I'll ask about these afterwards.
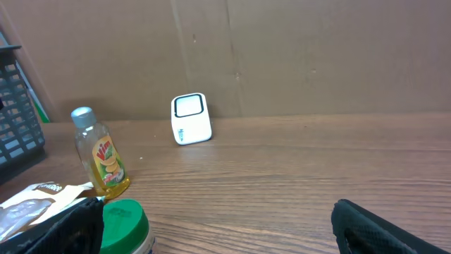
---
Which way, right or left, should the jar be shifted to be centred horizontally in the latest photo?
Right

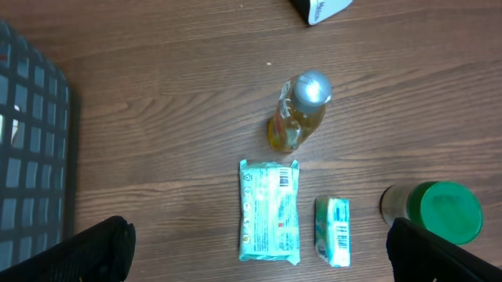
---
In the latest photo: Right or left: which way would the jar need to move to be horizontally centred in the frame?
Left

